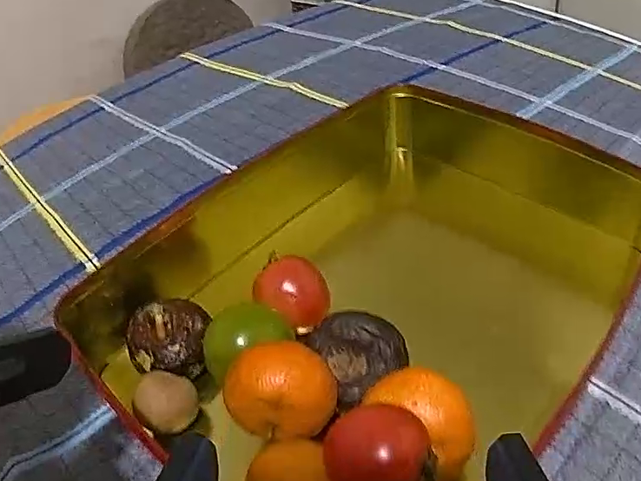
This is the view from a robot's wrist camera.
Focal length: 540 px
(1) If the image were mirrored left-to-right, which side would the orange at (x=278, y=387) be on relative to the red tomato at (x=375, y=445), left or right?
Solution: right
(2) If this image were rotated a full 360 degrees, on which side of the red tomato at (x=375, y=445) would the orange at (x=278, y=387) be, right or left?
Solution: left
